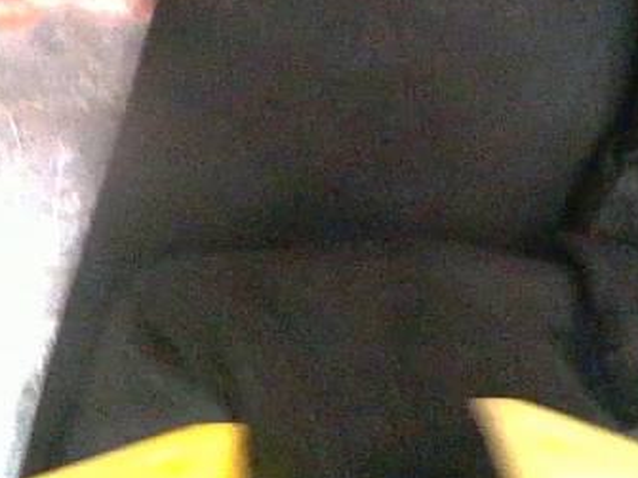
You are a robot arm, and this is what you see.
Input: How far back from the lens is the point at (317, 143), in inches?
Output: about 5.1 in
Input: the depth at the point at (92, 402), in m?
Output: about 0.135 m
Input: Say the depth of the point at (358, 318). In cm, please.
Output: about 12.8 cm
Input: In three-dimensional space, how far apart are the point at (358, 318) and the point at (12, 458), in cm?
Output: about 6.6 cm
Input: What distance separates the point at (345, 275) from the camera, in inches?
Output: about 5.1 in
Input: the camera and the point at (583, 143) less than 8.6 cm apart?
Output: no
